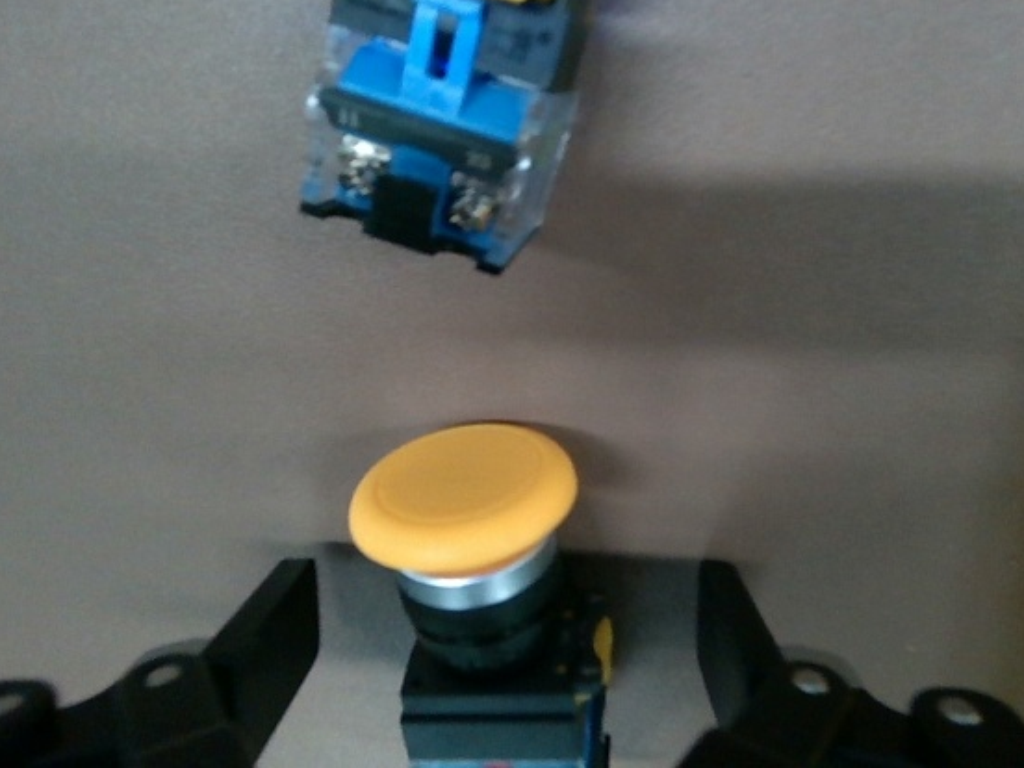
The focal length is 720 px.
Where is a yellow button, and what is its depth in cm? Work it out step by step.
Pixel: (464, 499)
Opposite edges: (350, 530), (573, 474)
Apparent span = sqrt((573 - 350)^2 + (530 - 474)^2) = 230 px
Real span: about 3.8 cm
Depth = focal length * real span / apparent span = 720 * 3.8 / 230 = 11.9 cm
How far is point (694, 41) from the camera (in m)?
0.117
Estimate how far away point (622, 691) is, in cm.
15.7
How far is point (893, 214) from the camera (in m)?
0.122
